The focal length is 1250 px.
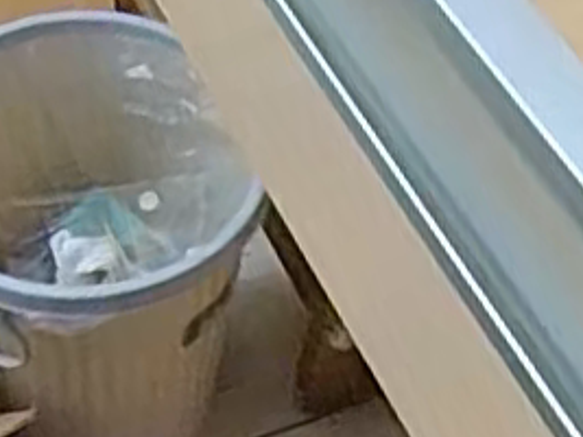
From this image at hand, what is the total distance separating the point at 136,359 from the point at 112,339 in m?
0.034

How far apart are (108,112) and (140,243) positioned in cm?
10.1

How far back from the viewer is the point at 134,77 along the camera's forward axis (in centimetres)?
85.2

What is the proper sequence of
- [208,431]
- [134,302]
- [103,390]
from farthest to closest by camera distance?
[208,431] > [103,390] > [134,302]

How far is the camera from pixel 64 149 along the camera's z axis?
873mm

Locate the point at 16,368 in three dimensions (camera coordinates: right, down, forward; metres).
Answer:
(-0.170, 0.093, 0.764)

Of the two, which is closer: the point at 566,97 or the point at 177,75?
the point at 566,97

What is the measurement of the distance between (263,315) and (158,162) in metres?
0.226

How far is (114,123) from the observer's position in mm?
871

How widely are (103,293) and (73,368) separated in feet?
0.318

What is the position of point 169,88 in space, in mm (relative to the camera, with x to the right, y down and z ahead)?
(-84, -89, 857)

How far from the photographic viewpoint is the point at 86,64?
0.846 m

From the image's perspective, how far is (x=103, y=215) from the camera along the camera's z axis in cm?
89.8

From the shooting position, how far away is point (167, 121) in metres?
0.871

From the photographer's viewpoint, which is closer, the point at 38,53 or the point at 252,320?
the point at 38,53

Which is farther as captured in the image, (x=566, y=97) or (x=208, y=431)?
(x=208, y=431)

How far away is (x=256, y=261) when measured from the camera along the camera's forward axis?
1053mm

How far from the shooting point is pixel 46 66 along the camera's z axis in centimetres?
84.4

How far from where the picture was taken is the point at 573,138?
0.283m

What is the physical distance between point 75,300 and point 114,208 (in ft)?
0.647

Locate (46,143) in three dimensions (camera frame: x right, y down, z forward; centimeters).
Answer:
(-17.2, -5.3, 87.2)

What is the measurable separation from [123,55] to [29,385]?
0.758 ft

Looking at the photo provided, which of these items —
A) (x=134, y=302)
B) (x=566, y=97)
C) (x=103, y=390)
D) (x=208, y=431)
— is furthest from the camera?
(x=208, y=431)
